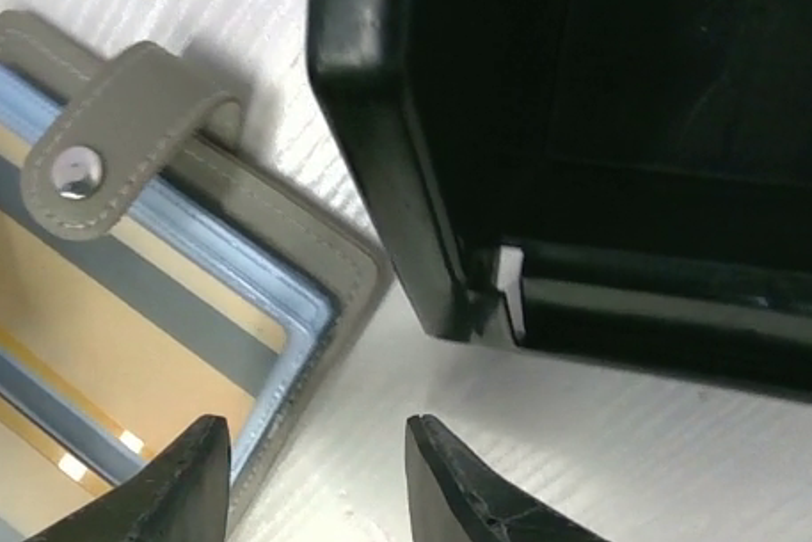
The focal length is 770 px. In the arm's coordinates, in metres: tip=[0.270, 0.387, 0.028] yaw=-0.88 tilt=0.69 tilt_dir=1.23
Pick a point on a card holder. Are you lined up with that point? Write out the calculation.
Card holder: pixel (157, 290)
Where the gripper would land if lowered straight down: (348, 396)
Gap right in the picture ≈ -0.046 m
Gap up in the picture ≈ 0.020 m
Picture right, in the arm's axes = (cos(yaw), sin(yaw)) = (cos(-0.88), sin(-0.88)) = (0.637, -0.771)
Picture up, in the arm's axes = (-sin(yaw), cos(yaw)) = (0.771, 0.637)
Move = gap right × picture right + gap up × picture up = -0.046 × (0.637, -0.771) + 0.020 × (0.771, 0.637) = (-0.014, 0.048) m
Goal = tip + move = (0.270, 0.387) + (-0.014, 0.048) = (0.256, 0.435) m
Length of the move = √((-0.014)² + 0.048²) = 0.050 m
Lined up (within 0.02 m)? 0.050 ≥ 0.02, so no
